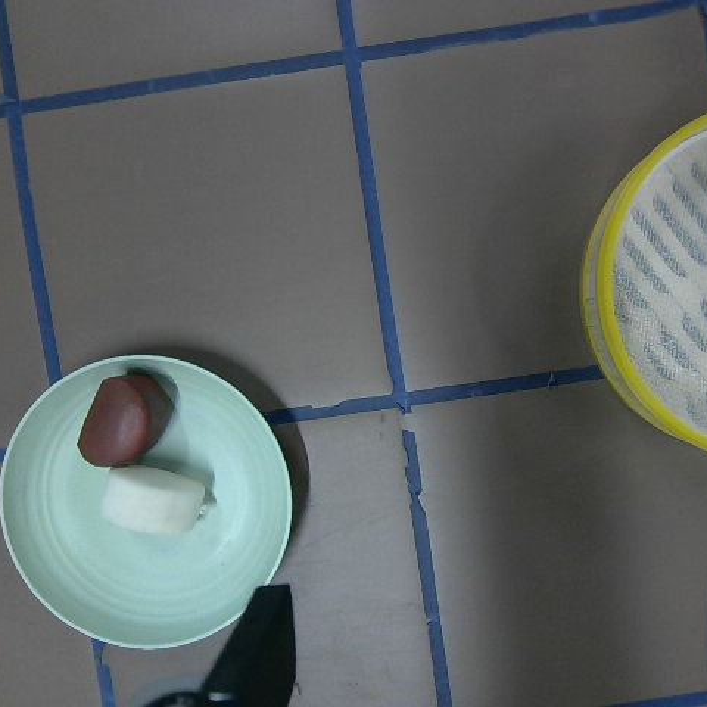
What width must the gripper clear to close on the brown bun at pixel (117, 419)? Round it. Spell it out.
five centimetres

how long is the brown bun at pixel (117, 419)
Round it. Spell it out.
seven centimetres

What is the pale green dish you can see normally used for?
It is normally used for holding or serving food.

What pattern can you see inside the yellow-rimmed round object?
It has rows of short, slanted greyish dashes on a whitish, mesh-like surface.

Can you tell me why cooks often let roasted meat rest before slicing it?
Resting helps the meat keep more of its juices when it is cut.

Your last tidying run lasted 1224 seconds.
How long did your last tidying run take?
1224 seconds

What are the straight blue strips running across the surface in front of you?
They look like strips of blue tape.

